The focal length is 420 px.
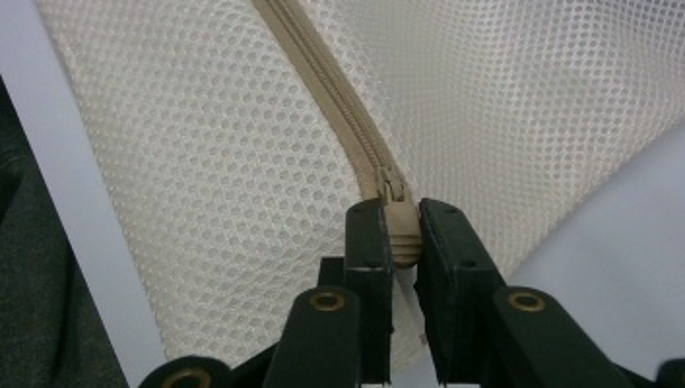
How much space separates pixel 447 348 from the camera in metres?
0.074

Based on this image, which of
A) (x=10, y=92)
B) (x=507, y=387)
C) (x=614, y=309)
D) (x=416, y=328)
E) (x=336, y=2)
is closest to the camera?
(x=507, y=387)

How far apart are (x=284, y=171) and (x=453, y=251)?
0.047 m

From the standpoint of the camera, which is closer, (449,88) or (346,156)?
(346,156)

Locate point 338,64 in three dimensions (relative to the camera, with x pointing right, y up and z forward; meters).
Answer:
(-0.001, 0.034, 0.114)

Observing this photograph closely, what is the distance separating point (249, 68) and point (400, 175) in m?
0.049

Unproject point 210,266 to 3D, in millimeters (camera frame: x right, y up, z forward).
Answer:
(-33, -18, 106)

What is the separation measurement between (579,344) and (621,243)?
0.423 ft

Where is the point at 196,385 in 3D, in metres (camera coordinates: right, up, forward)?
(-0.019, -0.025, 0.056)

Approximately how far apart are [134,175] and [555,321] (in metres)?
0.112

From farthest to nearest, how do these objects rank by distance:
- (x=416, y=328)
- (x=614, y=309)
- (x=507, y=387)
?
(x=614, y=309) → (x=416, y=328) → (x=507, y=387)

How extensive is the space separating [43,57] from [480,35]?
18.1 centimetres

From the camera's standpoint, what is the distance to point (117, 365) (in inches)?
7.05

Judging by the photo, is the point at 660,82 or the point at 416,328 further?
the point at 660,82

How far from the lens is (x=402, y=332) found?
0.098 meters

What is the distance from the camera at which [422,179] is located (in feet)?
0.390

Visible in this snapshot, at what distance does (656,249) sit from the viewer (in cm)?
15.8

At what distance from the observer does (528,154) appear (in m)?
0.161

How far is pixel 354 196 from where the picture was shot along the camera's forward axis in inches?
3.91

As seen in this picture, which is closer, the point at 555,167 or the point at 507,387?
the point at 507,387

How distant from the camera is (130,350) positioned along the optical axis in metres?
0.130

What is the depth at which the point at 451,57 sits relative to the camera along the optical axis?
6.73 inches

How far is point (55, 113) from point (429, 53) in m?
0.146
